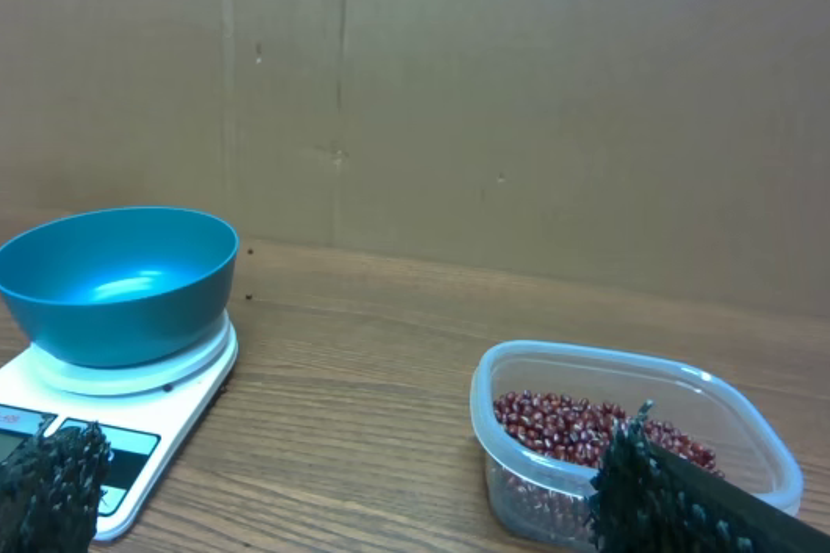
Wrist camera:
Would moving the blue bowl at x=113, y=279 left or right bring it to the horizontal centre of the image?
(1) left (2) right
2
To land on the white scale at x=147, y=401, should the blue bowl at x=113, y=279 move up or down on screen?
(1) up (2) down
2
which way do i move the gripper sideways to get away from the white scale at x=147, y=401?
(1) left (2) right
2
